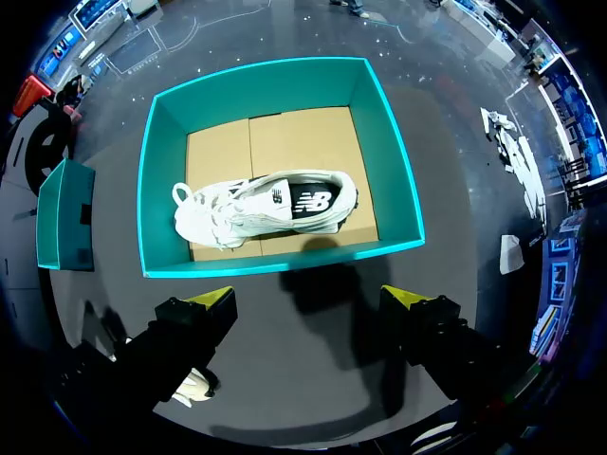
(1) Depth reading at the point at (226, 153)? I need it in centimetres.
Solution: ~35.4 cm
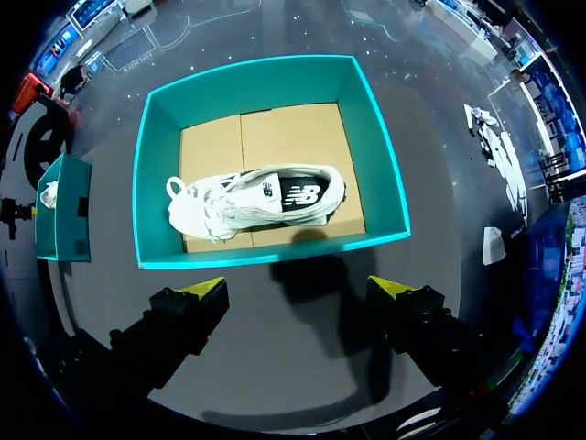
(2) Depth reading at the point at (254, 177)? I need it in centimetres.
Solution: ~25.5 cm
